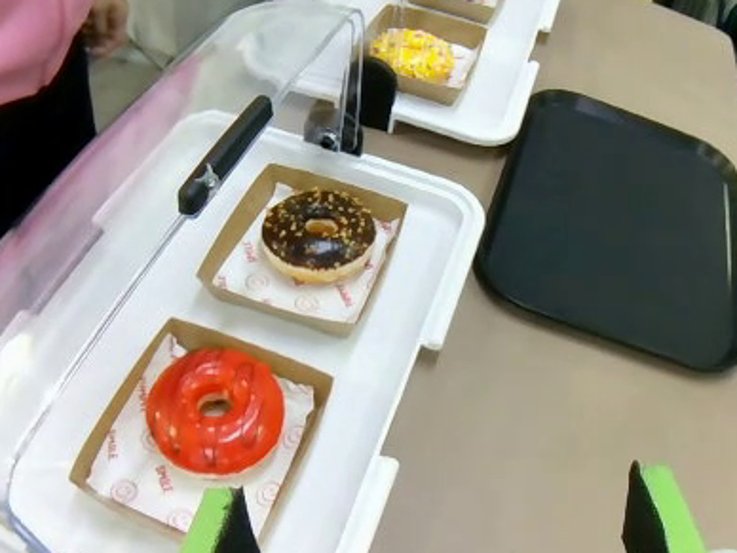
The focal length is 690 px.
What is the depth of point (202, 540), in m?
0.113
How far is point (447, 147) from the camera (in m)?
0.694
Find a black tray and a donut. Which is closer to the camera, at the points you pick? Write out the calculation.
Black tray: at (616, 227), depth ≈ 65.3 cm
Donut: at (215, 407), depth ≈ 44.8 cm
Compare the depths: 44.8 < 65.3
Answer: donut
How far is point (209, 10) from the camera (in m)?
2.170
